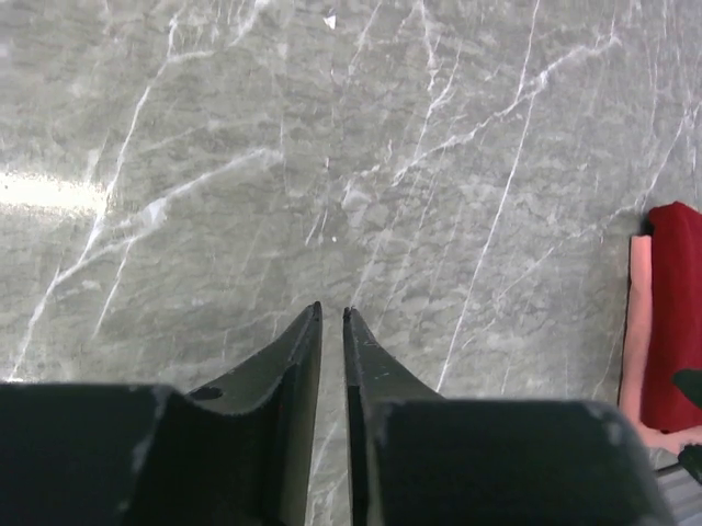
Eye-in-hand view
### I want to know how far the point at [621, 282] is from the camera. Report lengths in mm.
The depth is 490 mm.

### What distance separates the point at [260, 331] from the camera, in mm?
About 291 mm from the camera.

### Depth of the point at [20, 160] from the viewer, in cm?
It's 22.7 cm away.

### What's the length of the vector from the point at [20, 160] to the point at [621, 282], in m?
roughly 0.561 m

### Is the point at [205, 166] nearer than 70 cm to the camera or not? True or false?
True

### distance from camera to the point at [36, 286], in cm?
23.2 cm.

